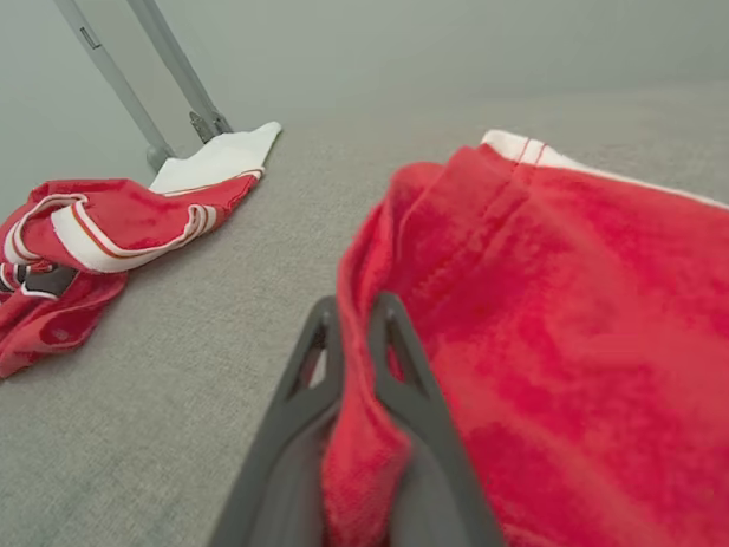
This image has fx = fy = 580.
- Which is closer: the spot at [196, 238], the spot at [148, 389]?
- the spot at [148, 389]
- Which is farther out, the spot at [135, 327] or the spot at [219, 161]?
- the spot at [219, 161]
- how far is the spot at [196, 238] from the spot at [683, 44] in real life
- 48.9 cm
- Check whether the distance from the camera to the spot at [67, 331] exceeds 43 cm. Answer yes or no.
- no
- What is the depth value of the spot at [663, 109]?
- 29.8 cm
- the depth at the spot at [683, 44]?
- 55.8 cm
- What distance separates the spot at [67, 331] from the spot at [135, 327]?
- 4.0 cm
